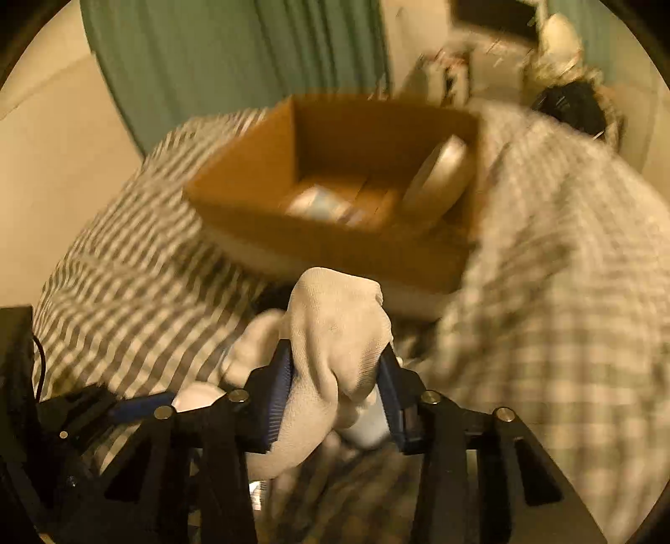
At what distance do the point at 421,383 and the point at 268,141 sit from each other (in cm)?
26.5

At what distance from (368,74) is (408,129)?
6.758 feet

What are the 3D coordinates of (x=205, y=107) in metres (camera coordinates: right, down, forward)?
(-0.625, -0.837, 0.920)

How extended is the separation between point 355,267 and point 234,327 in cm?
13.0

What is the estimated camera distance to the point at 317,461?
0.13 meters

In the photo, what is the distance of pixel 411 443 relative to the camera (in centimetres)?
6.2

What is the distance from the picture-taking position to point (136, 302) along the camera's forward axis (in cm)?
18.9

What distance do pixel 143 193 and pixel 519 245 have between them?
420 mm

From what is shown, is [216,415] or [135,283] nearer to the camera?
[216,415]

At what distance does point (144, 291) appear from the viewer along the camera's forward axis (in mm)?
202

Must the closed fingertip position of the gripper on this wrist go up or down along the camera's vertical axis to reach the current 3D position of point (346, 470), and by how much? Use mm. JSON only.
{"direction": "down", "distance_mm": 74}

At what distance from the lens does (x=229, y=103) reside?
1087 millimetres

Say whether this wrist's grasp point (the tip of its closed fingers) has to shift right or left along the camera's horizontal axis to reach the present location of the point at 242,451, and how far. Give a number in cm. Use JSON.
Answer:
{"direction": "left", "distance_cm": 2.7}

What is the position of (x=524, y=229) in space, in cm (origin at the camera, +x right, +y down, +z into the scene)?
(17.0, -4.6, 18.3)

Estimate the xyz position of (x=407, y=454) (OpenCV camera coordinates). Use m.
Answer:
(0.022, 0.053, 0.064)

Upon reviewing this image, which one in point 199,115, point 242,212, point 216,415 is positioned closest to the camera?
point 216,415

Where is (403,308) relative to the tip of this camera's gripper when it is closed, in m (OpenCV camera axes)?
(0.045, -0.018, 0.043)

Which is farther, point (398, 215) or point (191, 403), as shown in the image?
point (398, 215)

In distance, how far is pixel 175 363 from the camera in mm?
168

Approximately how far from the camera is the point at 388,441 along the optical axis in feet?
0.42

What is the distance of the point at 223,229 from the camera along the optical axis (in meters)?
0.18

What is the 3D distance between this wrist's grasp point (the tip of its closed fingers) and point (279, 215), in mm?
80

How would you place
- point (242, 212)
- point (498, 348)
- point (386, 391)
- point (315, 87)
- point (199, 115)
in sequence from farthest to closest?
1. point (315, 87)
2. point (199, 115)
3. point (242, 212)
4. point (498, 348)
5. point (386, 391)

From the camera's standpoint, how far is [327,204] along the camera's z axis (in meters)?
0.25

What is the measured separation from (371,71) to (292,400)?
2.30m

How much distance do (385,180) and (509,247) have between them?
16.4cm

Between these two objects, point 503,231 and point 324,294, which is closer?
point 324,294
